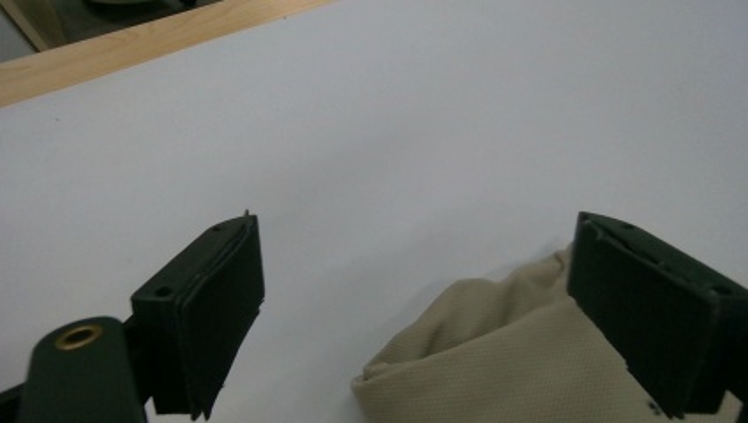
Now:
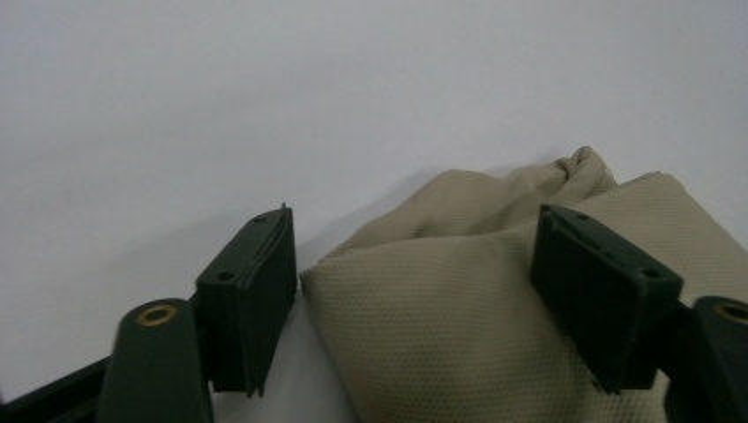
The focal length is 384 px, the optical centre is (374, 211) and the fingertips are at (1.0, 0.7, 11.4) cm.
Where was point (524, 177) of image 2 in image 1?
[522, 275]
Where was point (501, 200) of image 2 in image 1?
[506, 299]
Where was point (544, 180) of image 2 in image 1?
[541, 275]
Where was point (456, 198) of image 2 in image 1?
[465, 304]
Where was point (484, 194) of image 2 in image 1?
[490, 297]
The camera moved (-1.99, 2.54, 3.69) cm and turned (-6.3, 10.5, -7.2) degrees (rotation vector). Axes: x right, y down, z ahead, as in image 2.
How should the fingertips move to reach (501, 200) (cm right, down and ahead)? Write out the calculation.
Match in image 1: (506, 299)
Lens distortion: small
With the camera's turn undone = (506, 299) rotated by (6.3, -10.5, 7.2) degrees = (421, 263)
Disparity in x = 421 − 501 = -80 px
Pixels from centre = 421 − 374 = 47 px
Depth = (focal length × move right − pixels from centre × move ahead) / disparity = (384 × (-1.99) − 47 × 3.69) / (-80) = (-764.16 − 173.43) / (-80) = -937.59 / (-80) = 11.7 cm
Right of the camera = (x − centre x) × depth / focal length = (501 − 374) × 11.7 / 384 = 3.9 cm
Down from the camera = (y − centre y) × depth / focal length = (200 − 211) × 11.7 / 384 = -0.3 cm
Offset = (right, down, depth) − fingertips = (3.9, -0.3, 11.7) − (1.0, 0.7, 11.4) = (2.9, -1.0, 0.3) cm
Between the fingers? maybe
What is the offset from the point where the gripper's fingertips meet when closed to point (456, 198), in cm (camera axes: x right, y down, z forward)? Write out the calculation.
Match in image 1: (465, 304)
Lens distortion: small
With the camera's turn undone = (465, 304) rotated by (6.3, -10.5, 7.2) degrees = (383, 264)
Disparity in x = 383 − 456 = -73 px
Pixels from centre = 383 − 374 = 9 px
Depth = (focal length × move right − pixels from centre × move ahead) / disparity = (384 × (-1.99) − 9 × 3.69) / (-73) = (-764.16 − 33.21) / (-73) = -797.37 / (-73) = 10.9 cm
Right of the camera = (x − centre x) × depth / focal length = (456 − 374) × 10.9 / 384 = 2.3 cm
Down from the camera = (y − centre y) × depth / focal length = (198 − 211) × 10.9 / 384 = -0.4 cm
Offset = (right, down, depth) − fingertips = (2.3, -0.4, 10.9) − (1.0, 0.7, 11.4) = (1.3, -1.1, -0.5) cm
Between the fingers? maybe
